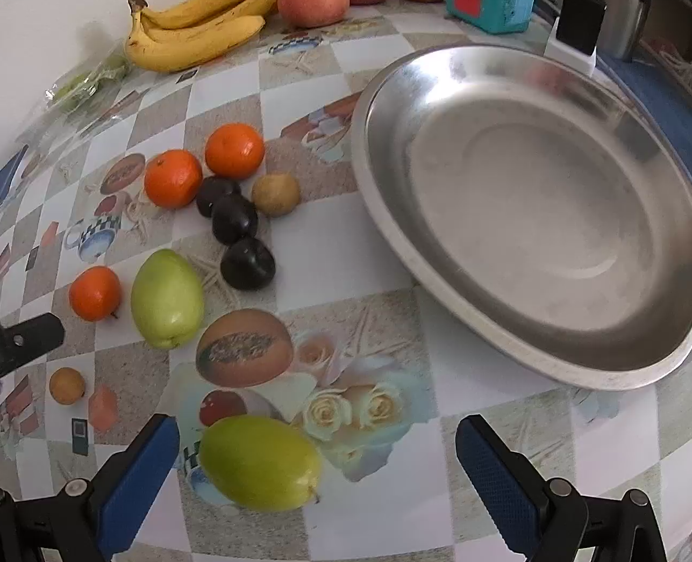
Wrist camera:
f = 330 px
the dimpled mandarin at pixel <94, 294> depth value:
15.1cm
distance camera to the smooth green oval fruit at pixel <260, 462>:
10.3cm
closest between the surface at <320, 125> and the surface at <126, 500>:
the surface at <126, 500>
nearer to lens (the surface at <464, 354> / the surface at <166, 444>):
the surface at <166, 444>
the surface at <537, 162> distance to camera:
17.5cm
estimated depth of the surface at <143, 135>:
23.8cm
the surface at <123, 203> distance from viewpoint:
20.9cm
